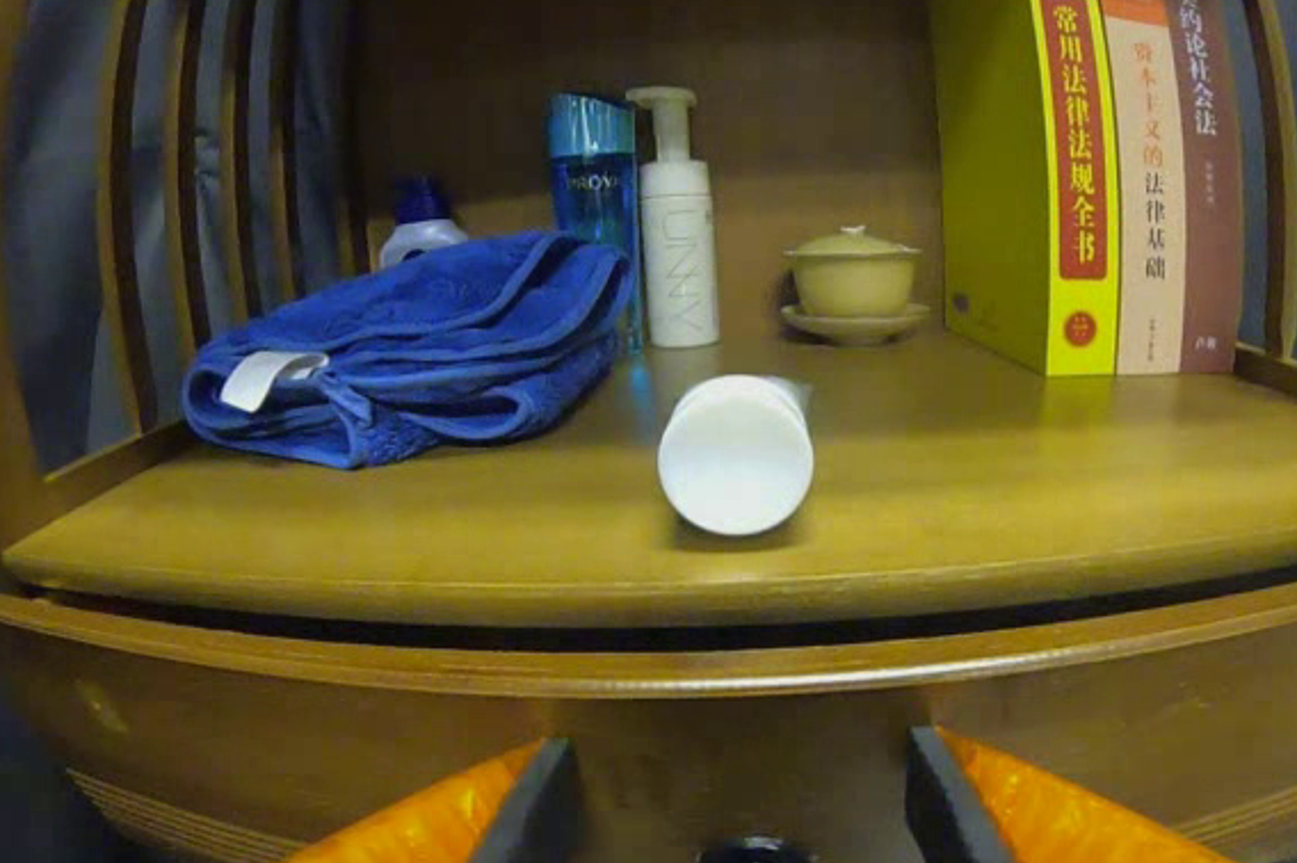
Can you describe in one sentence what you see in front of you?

I see a wooden shelf above a drawer, holding a folded blue towel, some bottles, a lidded cup on a saucer, a white cylindrical item lying on its side and a few upright books.

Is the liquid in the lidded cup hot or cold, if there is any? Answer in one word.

Unknown

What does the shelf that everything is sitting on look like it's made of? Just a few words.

Varnished wood

how wide would u say the white tube near column 738, row 453 is

3.8 cm

Which is more close to camera, the saucer near column 857, row 332 or the folded blue towel near column 403, row 350?

the folded blue towel

